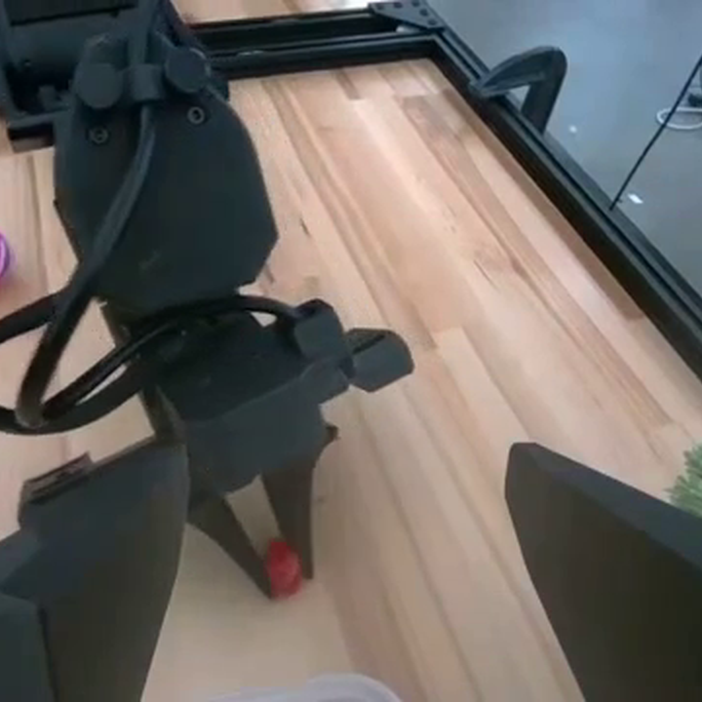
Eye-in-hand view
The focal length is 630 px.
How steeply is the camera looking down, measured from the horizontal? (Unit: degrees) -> 52 deg
